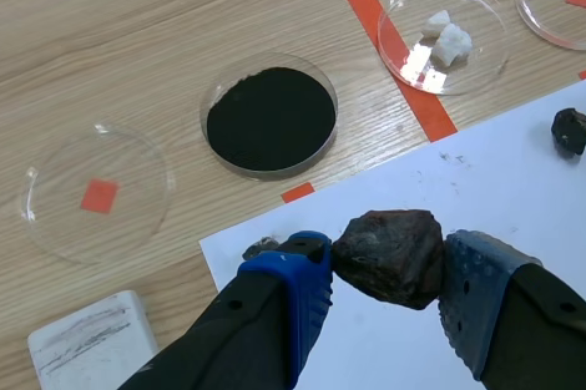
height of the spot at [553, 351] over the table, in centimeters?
approximately 17.8 centimeters
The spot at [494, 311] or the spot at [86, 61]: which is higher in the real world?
the spot at [494, 311]
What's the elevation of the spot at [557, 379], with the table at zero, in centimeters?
approximately 17.7 centimeters
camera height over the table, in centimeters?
approximately 27.8 centimeters
